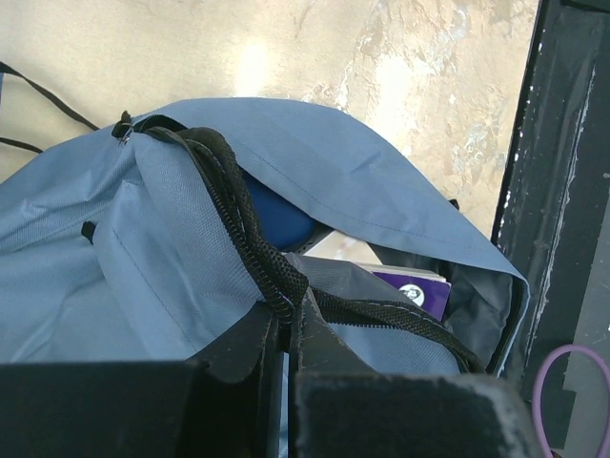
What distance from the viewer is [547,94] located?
0.379 meters

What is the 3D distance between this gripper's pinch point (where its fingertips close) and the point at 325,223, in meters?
0.159

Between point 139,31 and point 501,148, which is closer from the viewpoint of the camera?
point 139,31

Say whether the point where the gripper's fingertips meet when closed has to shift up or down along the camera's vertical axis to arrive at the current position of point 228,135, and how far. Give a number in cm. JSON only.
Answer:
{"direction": "up", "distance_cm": 9.7}

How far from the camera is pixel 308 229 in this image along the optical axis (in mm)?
308

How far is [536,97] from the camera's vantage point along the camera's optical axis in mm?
379

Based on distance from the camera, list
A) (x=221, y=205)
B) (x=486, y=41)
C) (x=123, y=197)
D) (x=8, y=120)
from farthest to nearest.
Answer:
(x=486, y=41), (x=8, y=120), (x=123, y=197), (x=221, y=205)

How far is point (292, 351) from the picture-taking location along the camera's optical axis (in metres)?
0.084

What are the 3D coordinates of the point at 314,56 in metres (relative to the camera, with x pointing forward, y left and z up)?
(0.355, -0.003, 0.168)

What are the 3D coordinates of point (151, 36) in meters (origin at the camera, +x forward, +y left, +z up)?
(0.338, 0.147, 0.179)

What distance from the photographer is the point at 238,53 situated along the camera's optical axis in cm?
34.7

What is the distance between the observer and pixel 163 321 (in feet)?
0.880

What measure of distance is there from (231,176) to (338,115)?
0.668 feet

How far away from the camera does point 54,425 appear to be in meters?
0.031

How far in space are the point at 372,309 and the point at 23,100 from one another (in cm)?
36.7

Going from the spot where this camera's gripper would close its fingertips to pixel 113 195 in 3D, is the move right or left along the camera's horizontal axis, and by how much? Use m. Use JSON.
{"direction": "left", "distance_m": 0.143}

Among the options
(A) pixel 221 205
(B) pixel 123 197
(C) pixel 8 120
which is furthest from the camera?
(C) pixel 8 120

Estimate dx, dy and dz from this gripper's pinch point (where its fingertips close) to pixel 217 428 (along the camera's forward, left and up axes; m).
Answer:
(-0.101, 0.004, -0.001)

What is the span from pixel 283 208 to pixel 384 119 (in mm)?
146

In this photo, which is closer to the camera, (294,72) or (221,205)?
(221,205)

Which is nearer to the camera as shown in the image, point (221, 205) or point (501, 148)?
point (221, 205)

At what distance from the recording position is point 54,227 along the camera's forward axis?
11.40 inches

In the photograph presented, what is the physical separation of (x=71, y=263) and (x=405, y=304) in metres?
0.271

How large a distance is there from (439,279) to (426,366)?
0.433 feet

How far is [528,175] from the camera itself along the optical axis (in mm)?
383

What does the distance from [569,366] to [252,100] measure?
1.402 feet

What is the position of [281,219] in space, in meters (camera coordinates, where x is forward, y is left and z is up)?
(0.304, 0.024, 0.010)
